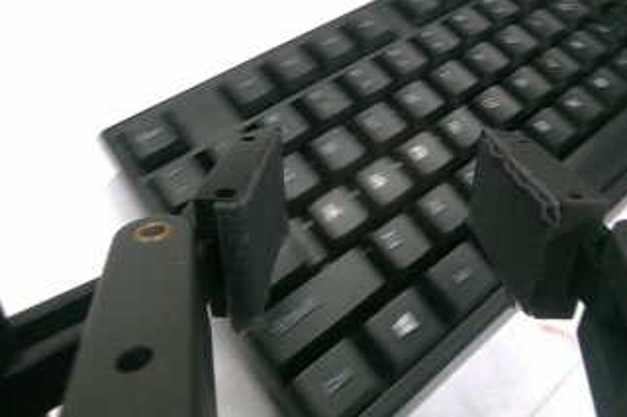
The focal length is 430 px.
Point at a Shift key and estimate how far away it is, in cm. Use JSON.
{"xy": [306, 320], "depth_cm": 11.7}
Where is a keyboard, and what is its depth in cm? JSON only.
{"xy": [588, 57], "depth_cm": 17.6}
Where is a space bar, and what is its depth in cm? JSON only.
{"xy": [606, 155], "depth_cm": 15.5}
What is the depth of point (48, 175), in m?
0.15
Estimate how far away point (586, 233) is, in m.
0.08
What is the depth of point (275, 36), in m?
0.20
